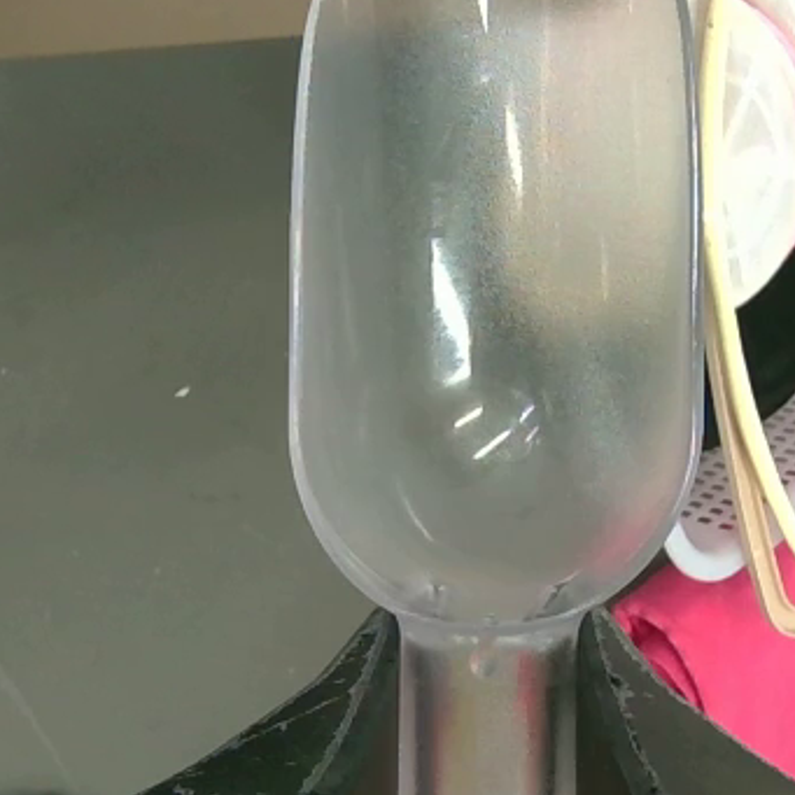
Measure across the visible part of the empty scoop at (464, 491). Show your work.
Real size ≈ 5.3 cm
Endpoints: (299, 491), (686, 491)
Size in the image = 686 - 299 = 387 px
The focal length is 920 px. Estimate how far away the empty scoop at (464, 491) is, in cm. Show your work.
Depth = focal length · real size / size in the image = 920 · 5.3 / 387 = 12.6 cm
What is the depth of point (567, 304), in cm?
12.5
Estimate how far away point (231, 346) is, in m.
0.409
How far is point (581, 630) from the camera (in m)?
0.129
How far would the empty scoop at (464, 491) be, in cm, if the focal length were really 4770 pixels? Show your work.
Depth = focal length · real size / size in the image = 4770 · 5.3 / 387 = 65.3 cm
